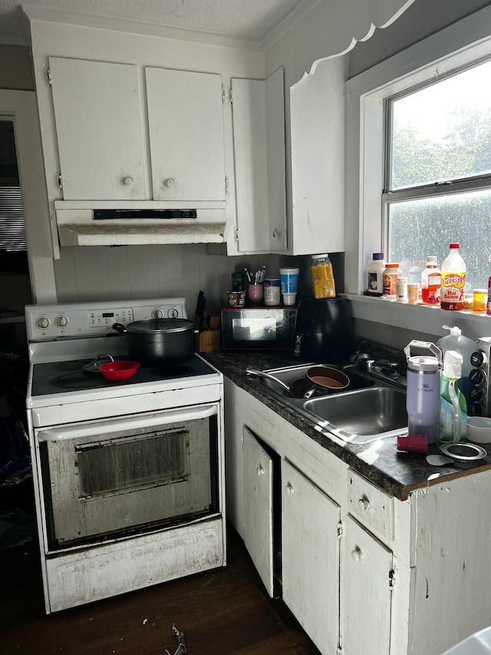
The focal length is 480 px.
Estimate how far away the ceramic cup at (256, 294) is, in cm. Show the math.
Edge pixels: (255, 284), (255, 304)
Physical span ≈ 10.4 cm
Span in the image = 304 − 284 = 20 px
Depth = focal length × physical span / span in the image = 480 × 10.4 / 20 = 249.6 cm
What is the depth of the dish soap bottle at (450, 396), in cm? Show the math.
Edge pixels: (455, 351), (451, 442)
Physical span ≈ 24.2 cm
Span in the image = √((455 − 451)² + (442 − 351)²) = 91 px
Depth = focal length × physical span / span in the image = 480 × 24.2 / 91 = 127.6 cm
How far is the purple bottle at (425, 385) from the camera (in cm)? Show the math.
Edge pixels: (428, 342), (428, 443)
Physical span ≈ 26.7 cm
Span in the image = 443 − 342 = 101 px
Depth = focal length × physical span / span in the image = 480 × 26.7 / 101 = 126.9 cm
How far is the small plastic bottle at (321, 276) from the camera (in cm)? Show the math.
Edge pixels: (320, 254), (325, 299)
Physical span ≈ 20.4 cm
Span in the image = √((325 − 320)² + (299 − 254)²) = 45 px
Depth = focal length × physical span / span in the image = 480 × 20.4 / 45 = 217.6 cm
